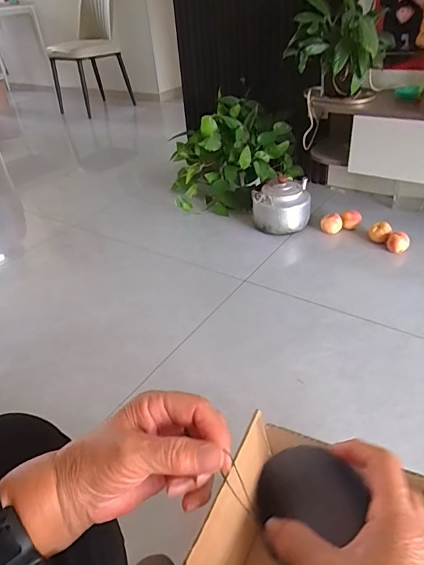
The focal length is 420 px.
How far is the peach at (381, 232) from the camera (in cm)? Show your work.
Endpoints: (368, 231), (392, 231)
Real size ≈ 8.0 cm
Size in the image = 392 − 368 = 24 px
Depth = focal length × real size ÷ size in the image = 420 × 8.0 ÷ 24 = 140.0 cm
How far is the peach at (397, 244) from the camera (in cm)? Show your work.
Endpoints: (385, 243), (410, 243)
Real size ≈ 8.1 cm
Size in the image = 410 − 385 = 25 px
Depth = focal length × real size ÷ size in the image = 420 × 8.1 ÷ 25 = 136.1 cm
